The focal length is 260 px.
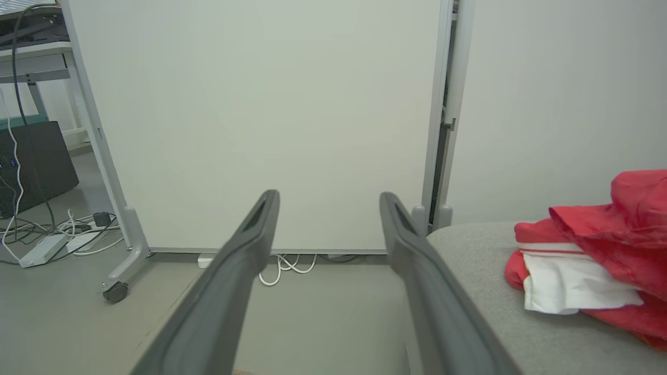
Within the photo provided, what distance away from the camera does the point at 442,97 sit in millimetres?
657

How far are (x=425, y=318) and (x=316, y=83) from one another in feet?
2.204

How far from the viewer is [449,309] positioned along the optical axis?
0.060m

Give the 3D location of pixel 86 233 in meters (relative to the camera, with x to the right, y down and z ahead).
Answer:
(-1.113, 0.217, 1.098)

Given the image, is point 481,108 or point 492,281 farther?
point 481,108

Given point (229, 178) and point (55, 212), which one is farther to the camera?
point (55, 212)

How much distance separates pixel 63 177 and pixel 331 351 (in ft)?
7.101

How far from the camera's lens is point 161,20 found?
2.049 ft

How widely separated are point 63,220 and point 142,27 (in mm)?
1290

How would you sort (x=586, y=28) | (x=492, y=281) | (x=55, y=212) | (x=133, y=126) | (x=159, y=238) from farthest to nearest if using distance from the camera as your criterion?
(x=55, y=212), (x=159, y=238), (x=133, y=126), (x=586, y=28), (x=492, y=281)

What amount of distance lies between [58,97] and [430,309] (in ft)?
9.678

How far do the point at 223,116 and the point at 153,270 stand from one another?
63.1 centimetres

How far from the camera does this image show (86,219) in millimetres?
1208

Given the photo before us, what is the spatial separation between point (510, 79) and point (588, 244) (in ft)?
1.713

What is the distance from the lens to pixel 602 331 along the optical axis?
23.4cm

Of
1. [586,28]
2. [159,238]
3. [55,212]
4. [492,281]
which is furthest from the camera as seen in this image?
[55,212]

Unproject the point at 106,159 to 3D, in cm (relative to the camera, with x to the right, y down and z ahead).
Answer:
(-71.7, -8.2, 77.6)

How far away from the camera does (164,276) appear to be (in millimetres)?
863

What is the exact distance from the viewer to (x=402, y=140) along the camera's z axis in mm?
703

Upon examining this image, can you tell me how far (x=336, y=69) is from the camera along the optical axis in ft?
2.117

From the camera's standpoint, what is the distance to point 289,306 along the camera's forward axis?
0.734 metres

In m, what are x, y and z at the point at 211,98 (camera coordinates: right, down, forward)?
(-0.332, -0.237, 0.691)

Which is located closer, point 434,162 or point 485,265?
point 485,265
